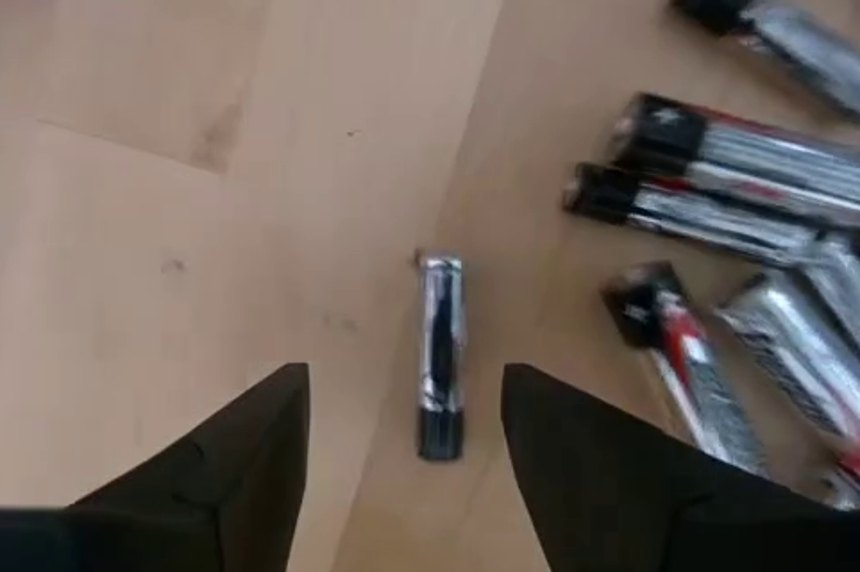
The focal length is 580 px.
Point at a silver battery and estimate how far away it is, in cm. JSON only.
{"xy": [835, 392], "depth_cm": 10.6}
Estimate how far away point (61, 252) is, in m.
0.129
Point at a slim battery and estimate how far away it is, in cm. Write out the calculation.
Position in the image: (614, 195)
Edge pixels: (568, 183), (806, 249)
Span in the image = sqrt((806 - 568)^2 + (249 - 183)^2) = 247 px
Real span ≈ 4.4 cm
Distance = focal length * real span / span in the image = 580 * 4.4 / 247 = 10.3 cm
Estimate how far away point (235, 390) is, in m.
0.129
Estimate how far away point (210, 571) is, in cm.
5.4
